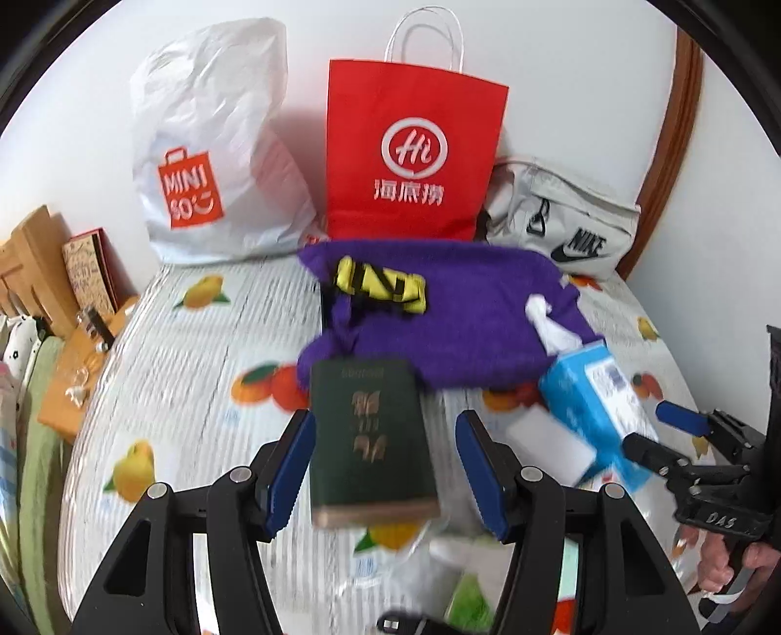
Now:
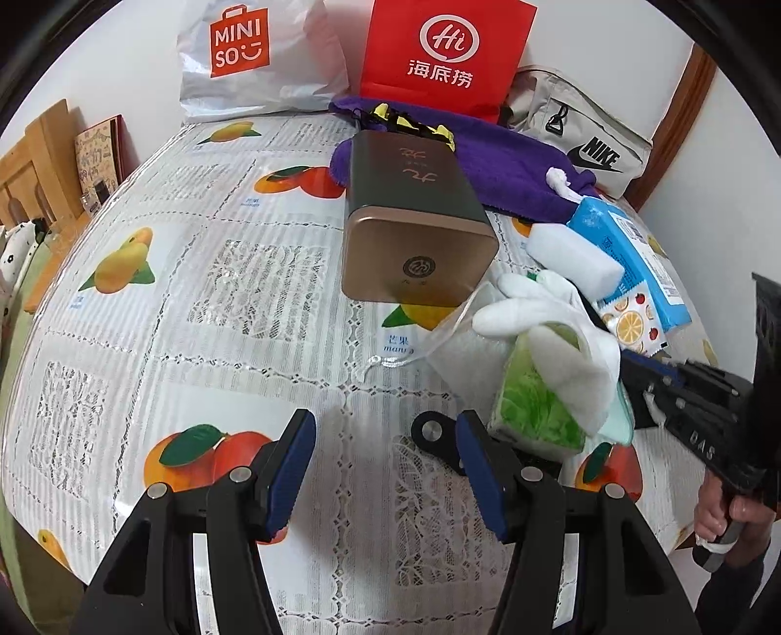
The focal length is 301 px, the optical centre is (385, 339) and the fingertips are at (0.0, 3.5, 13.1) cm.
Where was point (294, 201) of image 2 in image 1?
[269, 419]
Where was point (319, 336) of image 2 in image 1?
[307, 565]
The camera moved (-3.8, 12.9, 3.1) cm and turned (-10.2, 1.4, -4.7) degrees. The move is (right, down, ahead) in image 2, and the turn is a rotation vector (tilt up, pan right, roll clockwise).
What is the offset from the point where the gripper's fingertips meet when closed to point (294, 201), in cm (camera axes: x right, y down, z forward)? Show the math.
Match in image 1: (269, 419)
Lens distortion: too large to triangulate
Depth ≈ 21.8 cm
Right of the camera ≈ -7.4 cm
Down from the camera ≈ -11.1 cm
Offset = (right, down, depth) - fingertips = (-7.4, -11.1, 21.8) - (0.0, 3.5, 13.1) = (-7.4, -14.6, 8.7) cm
Is that point where the fingertips would close? no
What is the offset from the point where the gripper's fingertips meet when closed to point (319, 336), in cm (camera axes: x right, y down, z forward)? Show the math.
Match in image 1: (307, 565)
Lens distortion: too large to triangulate
Depth ≈ 16.1 cm
Right of the camera = (x - centre x) · depth / focal length = (319 - 385) · 16.1 / 301 = -3.5 cm
Down from the camera = (y - centre y) · depth / focal length = (336 - 339) · 16.1 / 301 = -0.2 cm
Offset = (right, down, depth) - fingertips = (-3.5, -0.2, 16.1) - (0.0, 3.5, 13.1) = (-3.5, -3.7, 3.0) cm
Is that point where the fingertips would close? no
